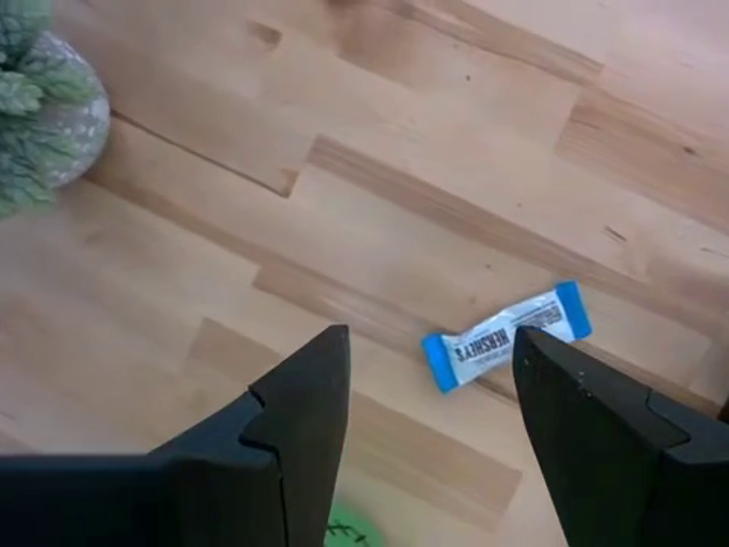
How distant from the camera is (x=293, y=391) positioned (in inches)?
3.00

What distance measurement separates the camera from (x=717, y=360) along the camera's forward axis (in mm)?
267

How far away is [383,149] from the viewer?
0.29 m

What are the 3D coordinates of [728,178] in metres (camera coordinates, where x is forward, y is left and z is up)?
(0.259, -0.201, 0.053)

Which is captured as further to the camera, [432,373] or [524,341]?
[432,373]

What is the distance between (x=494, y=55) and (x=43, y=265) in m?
0.31

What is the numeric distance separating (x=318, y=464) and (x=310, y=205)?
232mm

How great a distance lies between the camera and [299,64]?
294mm

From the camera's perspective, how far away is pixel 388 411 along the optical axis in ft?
0.99

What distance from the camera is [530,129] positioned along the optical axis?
0.902 ft

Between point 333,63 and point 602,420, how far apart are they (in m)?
0.27

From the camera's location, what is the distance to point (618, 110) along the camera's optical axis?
26.6 centimetres

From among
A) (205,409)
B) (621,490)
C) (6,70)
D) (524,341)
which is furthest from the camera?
(205,409)

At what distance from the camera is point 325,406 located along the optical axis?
8.3 cm

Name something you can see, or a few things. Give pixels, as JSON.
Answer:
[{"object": "blue-and-white candy", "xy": [506, 335]}]

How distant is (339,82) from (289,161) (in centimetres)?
5.5

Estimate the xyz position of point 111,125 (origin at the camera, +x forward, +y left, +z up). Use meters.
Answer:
(0.317, 0.156, 0.092)

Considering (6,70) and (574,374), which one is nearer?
(574,374)
